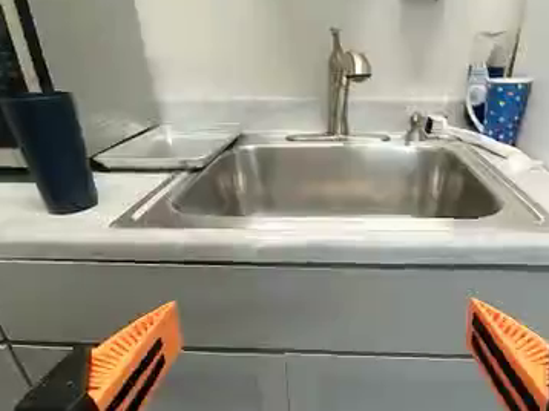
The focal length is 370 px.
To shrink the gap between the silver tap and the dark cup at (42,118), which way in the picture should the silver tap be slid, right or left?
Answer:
left
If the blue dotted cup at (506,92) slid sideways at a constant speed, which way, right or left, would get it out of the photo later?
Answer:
left
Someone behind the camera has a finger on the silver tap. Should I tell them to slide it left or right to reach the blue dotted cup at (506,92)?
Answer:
right
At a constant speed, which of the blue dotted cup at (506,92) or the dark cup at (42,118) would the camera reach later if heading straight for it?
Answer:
the blue dotted cup
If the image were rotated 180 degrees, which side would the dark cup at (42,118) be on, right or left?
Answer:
right
